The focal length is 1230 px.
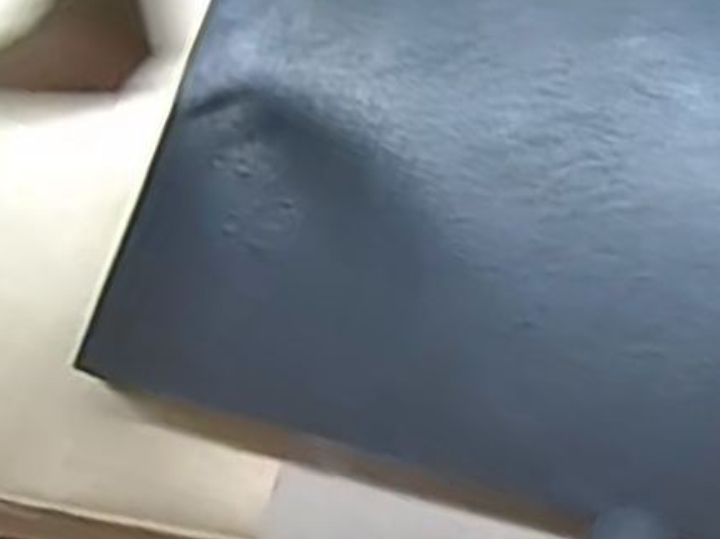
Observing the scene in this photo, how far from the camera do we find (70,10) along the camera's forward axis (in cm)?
45.5

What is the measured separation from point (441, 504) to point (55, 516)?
0.472ft

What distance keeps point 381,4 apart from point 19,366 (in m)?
0.186

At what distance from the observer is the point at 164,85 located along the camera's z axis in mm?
486

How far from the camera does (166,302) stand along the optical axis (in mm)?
471

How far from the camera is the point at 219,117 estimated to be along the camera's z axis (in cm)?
48.3

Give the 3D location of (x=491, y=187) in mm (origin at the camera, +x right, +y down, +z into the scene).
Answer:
(49, -30, 453)

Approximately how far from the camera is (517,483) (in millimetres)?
425

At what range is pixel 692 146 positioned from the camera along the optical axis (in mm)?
440

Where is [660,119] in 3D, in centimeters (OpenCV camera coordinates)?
(11.1, -5.6, 44.6)

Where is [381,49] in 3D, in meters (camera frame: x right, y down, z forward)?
(0.009, -0.085, 0.479)

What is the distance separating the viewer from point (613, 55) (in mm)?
455

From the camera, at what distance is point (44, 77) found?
46.3 centimetres

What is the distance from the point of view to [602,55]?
45.6cm

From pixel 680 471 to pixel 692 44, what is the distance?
0.160 metres
